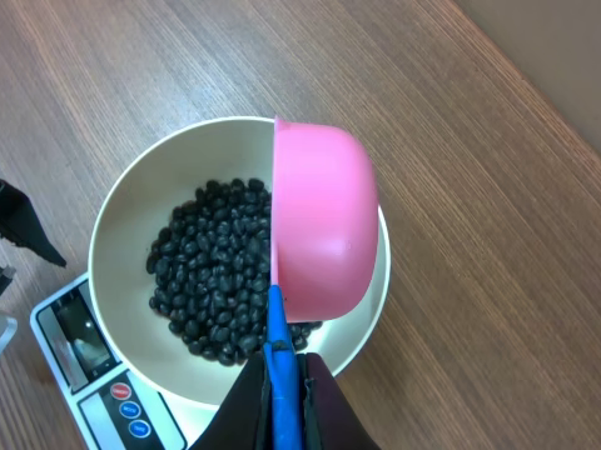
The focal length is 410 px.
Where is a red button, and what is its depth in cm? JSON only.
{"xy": [120, 389], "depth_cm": 28.1}
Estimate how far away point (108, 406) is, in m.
0.28
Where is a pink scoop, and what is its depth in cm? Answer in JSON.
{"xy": [323, 179], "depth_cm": 13.0}
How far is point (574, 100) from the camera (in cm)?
35.8
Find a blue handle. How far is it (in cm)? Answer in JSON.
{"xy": [279, 354], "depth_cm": 8.3}
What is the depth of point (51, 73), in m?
0.38
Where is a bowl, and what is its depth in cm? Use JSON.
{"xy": [220, 149], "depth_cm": 26.9}
